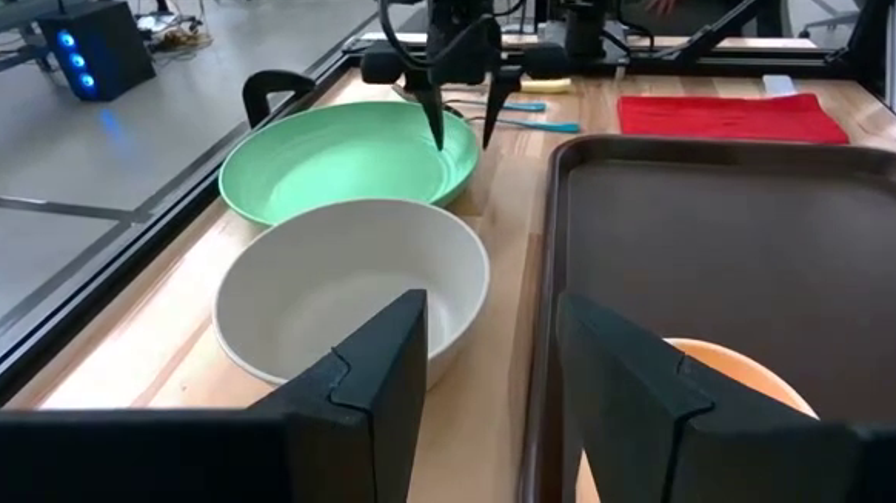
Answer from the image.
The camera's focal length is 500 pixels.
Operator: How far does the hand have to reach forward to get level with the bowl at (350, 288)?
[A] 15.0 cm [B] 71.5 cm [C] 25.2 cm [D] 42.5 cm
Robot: [C] 25.2 cm
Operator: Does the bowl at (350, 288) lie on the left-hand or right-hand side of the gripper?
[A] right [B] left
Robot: [B] left
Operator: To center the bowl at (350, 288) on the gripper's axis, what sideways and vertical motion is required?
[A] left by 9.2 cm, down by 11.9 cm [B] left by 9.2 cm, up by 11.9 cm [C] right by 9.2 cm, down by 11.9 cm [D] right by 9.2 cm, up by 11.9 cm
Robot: [A] left by 9.2 cm, down by 11.9 cm
